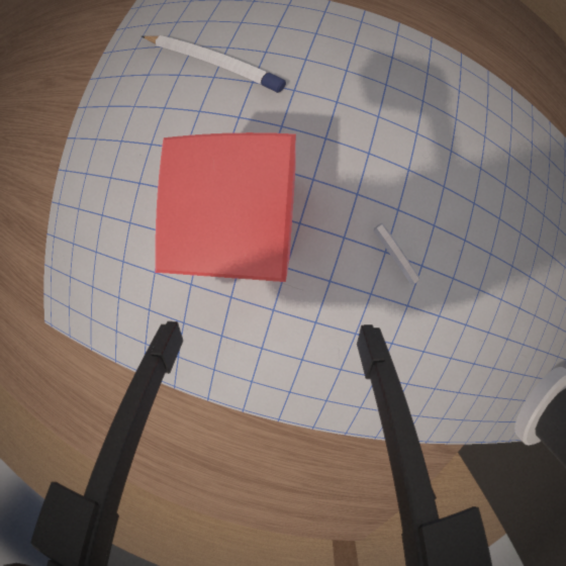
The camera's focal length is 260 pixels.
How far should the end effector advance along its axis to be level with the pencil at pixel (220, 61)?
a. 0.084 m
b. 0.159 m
a. 0.084 m
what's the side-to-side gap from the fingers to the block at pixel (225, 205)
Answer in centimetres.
1.1 cm left
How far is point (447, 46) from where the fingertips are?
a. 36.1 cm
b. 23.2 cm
b. 23.2 cm
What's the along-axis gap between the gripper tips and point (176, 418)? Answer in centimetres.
0.9 cm
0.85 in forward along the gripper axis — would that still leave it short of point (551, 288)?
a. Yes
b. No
a. Yes
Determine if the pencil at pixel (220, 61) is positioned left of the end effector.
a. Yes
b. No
a. Yes
